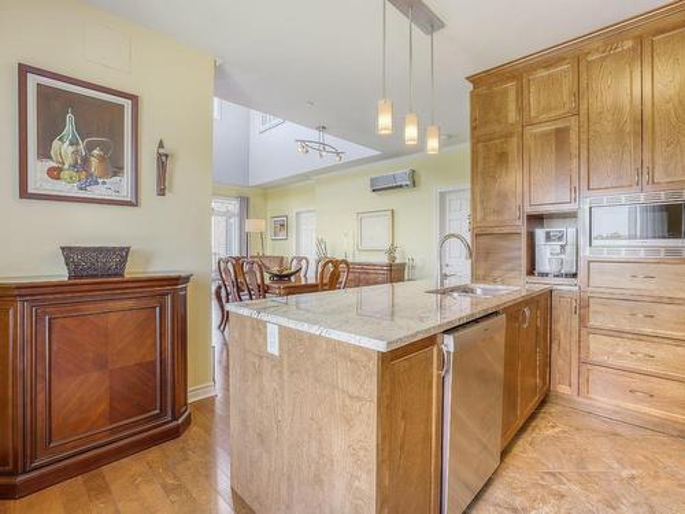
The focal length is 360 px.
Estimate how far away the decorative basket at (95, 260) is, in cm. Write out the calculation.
Edge pixels: (62, 256), (129, 256)
True size ≈ 37.9 cm
Size in the image = 129 - 62 = 67 px
Depth = focal length · true size / size in the image = 360 · 37.9 / 67 = 203.6 cm
